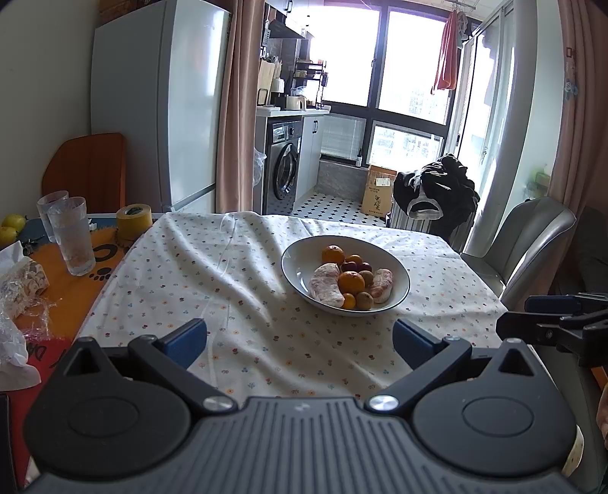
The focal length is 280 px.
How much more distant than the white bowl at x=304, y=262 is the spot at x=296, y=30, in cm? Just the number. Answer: 126.4
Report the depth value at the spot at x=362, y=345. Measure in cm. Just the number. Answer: 35.3
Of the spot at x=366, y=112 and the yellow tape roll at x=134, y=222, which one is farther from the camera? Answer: spot at x=366, y=112
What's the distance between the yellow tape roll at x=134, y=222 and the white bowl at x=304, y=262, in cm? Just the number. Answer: 35.1
